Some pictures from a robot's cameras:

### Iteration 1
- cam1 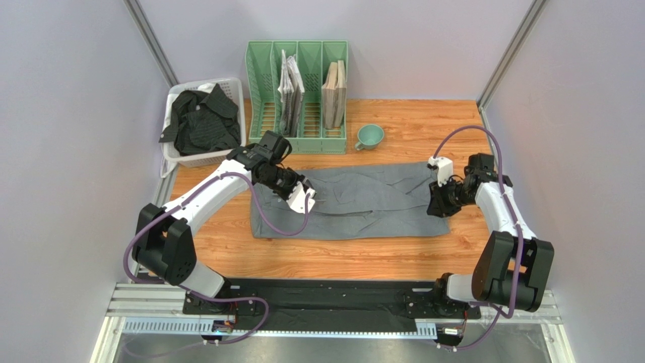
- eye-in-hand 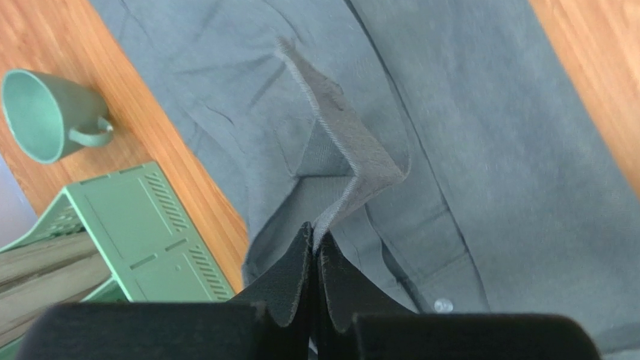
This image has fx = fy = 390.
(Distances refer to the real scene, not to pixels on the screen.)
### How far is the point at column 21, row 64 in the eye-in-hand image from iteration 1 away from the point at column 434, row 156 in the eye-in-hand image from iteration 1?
I get 18.7 in.

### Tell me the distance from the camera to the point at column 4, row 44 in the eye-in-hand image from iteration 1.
Estimated at 17.8 in.


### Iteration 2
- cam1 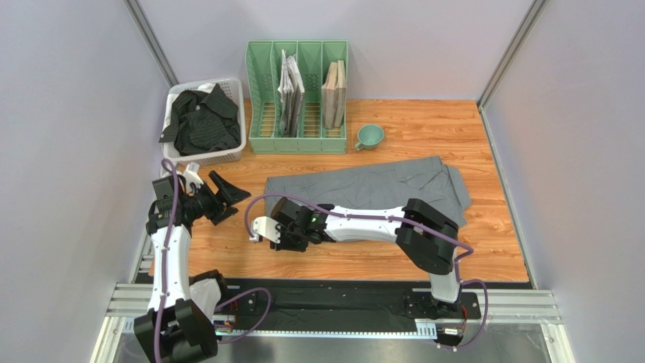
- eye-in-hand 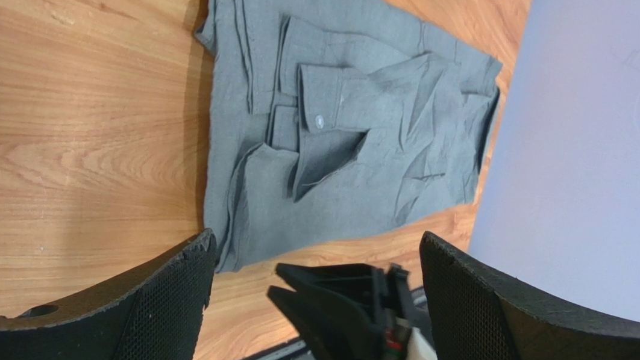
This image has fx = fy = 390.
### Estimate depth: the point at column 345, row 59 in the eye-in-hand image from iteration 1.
Approximately 10.0 in.

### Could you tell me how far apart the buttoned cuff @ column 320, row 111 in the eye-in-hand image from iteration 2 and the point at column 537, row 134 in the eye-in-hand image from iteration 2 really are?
About 27.8 in apart.

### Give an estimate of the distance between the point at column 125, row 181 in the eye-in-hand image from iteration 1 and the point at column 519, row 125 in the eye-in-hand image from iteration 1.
Somewhere around 12.4 in.

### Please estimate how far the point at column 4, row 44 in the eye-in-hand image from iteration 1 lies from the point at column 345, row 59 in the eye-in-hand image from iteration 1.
17.3 in

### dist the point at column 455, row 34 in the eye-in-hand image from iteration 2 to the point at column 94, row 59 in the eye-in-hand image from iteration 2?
About 19.7 in.

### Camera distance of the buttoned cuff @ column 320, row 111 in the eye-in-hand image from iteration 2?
13.2 in from the camera.

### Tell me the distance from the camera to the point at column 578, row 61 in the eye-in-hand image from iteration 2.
Looks like 32.4 in.

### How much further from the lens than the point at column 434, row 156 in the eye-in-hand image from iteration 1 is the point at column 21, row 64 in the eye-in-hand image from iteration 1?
Close to 7.9 in.

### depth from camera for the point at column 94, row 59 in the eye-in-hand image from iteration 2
It's about 8.1 in away.

